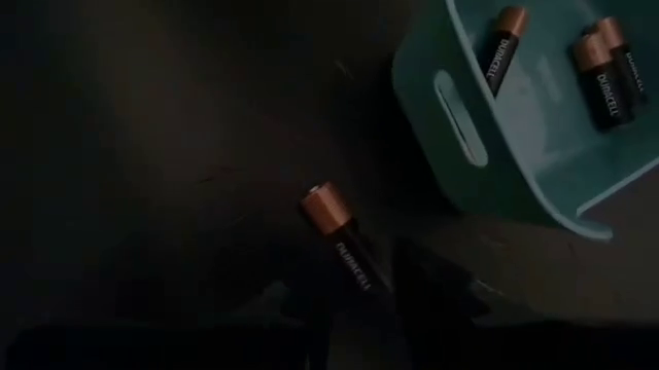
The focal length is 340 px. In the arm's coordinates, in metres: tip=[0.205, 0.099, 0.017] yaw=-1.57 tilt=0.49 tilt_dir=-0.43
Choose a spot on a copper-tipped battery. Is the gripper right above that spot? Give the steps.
Copper-tipped battery: at (600, 83)
Where the gripper would land: (347, 238)
Gap right in the image: about 0.131 m
Gap up in the image: about 0.075 m
Image right, in the arm's axes = (cos(yaw), sin(yaw)) = (cos(-1.57), sin(-1.57)) = (0.001, -1.000)
Image up, in the arm's axes = (-sin(yaw), cos(yaw)) = (1.000, 0.001)
Move = gap right * image right + gap up * image up = 0.131 * (0.001, -1.000) + 0.075 * (1.000, 0.001) = (0.075, -0.131) m
Target = tip + move = (0.205, 0.099) + (0.075, -0.131) = (0.280, -0.032) m
Length of the move = sqrt(0.075^2 + (-0.131)^2) = 0.151 m
Lined up (within 0.02 m)? 0.151 >= 0.02, so no
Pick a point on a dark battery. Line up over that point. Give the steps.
Dark battery: at (608, 26)
Where the gripper would land: (347, 238)
Gap right in the image: about 0.134 m
Gap up in the image: about 0.104 m
Image right, in the arm's axes = (cos(yaw), sin(yaw)) = (cos(-1.57), sin(-1.57)) = (0.001, -1.000)
Image up, in the arm's axes = (-sin(yaw), cos(yaw)) = (1.000, 0.001)
Move = gap right * image right + gap up * image up = 0.134 * (0.001, -1.000) + 0.104 * (1.000, 0.001) = (0.104, -0.134) m
Target = tip + move = (0.205, 0.099) + (0.104, -0.134) = (0.309, -0.035) m
Length of the move = sqrt(0.104^2 + (-0.134)^2) = 0.170 m
Lined up to begin with (within 0.02 m)? 0.170 >= 0.02, so no
